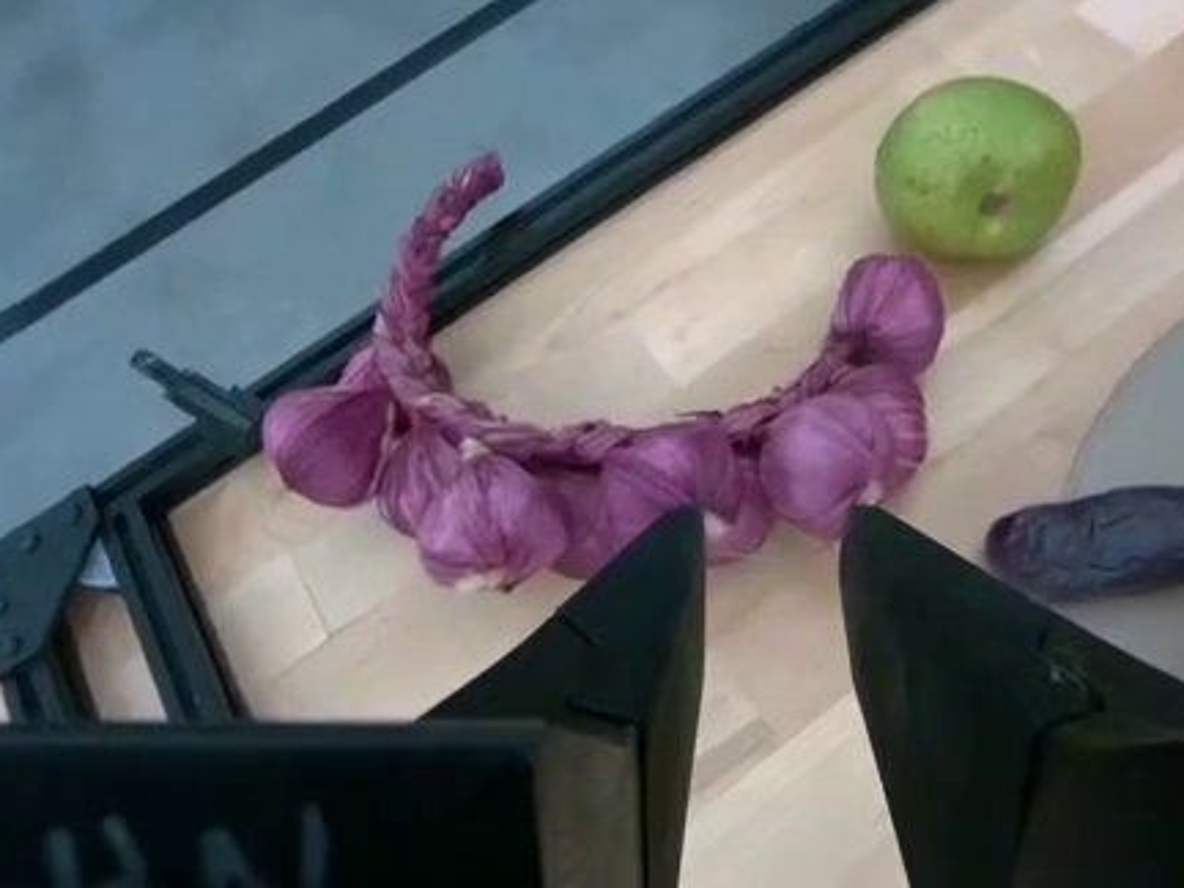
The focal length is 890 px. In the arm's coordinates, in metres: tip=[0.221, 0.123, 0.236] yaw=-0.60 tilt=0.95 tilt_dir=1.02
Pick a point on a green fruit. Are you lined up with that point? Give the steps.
Green fruit: pixel (982, 143)
Spot straight below the gripper: (757, 851)
Offset right in the image ≈ 0.098 m
Offset up in the image ≈ 0.233 m
Image right, in the arm's axes = (cos(yaw), sin(yaw)) = (cos(-0.60), sin(-0.60)) = (0.825, -0.565)
Image up, in the arm's axes = (-sin(yaw), cos(yaw)) = (0.565, 0.825)
Move = offset right × image right + offset up × image up = 0.098 × (0.825, -0.565) + 0.233 × (0.565, 0.825) = (0.212, 0.137) m
New position = tip + move = (0.221, 0.123) + (0.212, 0.137) = (0.433, 0.260) m
Distance to move = √(0.212² + 0.137²) = 0.252 m
Lined up (within 0.02 m)? 0.252 ≥ 0.02, so no
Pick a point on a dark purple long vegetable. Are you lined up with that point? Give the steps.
Dark purple long vegetable: pixel (1127, 541)
Spot straight below the gripper: (757, 851)
Offset right in the image ≈ 0.130 m
Offset up in the image ≈ 0.086 m
Image right, in the arm's axes = (cos(yaw), sin(yaw)) = (cos(-0.60), sin(-0.60)) = (0.825, -0.565)
Image up, in the arm's axes = (-sin(yaw), cos(yaw)) = (0.565, 0.825)
Move = offset right × image right + offset up × image up = 0.130 × (0.825, -0.565) + 0.086 × (0.565, 0.825) = (0.156, -0.003) m
New position = tip + move = (0.221, 0.123) + (0.156, -0.003) = (0.377, 0.120) m
Distance to move = √(0.156² + (-0.003)²) = 0.156 m
Lined up (within 0.02 m)? 0.156 ≥ 0.02, so no
